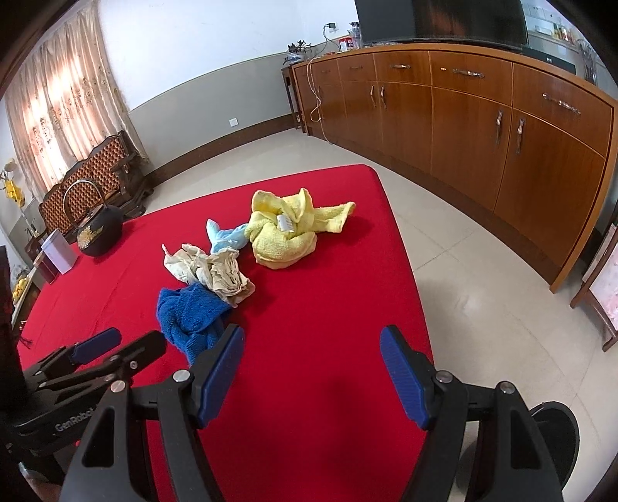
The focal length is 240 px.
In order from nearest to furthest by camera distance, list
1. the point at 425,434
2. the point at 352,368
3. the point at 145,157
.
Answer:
the point at 425,434, the point at 352,368, the point at 145,157

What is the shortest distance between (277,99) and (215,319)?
2.704 metres

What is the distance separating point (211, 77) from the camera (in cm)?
167.3

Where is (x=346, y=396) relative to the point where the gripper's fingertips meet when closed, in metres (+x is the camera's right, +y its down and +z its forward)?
(0.023, 0.054, 0.018)

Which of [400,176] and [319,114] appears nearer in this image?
[400,176]

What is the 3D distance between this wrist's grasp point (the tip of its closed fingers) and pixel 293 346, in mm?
62

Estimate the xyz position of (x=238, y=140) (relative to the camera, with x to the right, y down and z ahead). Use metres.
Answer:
(-0.805, -1.386, 2.276)

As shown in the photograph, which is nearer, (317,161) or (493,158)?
(493,158)

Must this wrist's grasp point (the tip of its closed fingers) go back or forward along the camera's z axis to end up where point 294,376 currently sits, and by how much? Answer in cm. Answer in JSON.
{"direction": "forward", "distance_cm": 3.5}

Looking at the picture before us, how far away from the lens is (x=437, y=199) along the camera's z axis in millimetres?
1015

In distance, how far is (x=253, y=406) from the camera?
15.2cm

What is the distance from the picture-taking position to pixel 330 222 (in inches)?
9.53

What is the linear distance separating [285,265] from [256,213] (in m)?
0.061

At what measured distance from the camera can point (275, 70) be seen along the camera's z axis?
73.72 inches

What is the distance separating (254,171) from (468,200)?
4.875 feet

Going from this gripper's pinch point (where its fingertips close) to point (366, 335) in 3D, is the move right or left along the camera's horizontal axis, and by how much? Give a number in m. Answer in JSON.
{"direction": "right", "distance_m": 0.042}

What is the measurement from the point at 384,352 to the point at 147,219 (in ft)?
1.834

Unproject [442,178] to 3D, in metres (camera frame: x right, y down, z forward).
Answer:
(0.610, -0.406, 0.926)

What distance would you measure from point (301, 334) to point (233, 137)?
8.708 ft

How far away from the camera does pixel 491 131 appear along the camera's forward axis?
0.557m

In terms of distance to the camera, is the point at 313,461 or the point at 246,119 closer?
the point at 313,461

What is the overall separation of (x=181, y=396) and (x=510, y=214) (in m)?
1.029

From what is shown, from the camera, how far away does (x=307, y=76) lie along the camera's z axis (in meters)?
1.450

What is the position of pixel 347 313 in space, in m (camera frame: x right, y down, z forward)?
(0.031, 0.040, 0.195)

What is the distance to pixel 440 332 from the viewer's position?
0.587 meters

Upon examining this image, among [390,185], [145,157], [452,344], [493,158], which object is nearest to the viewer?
[452,344]

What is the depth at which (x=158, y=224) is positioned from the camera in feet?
1.352
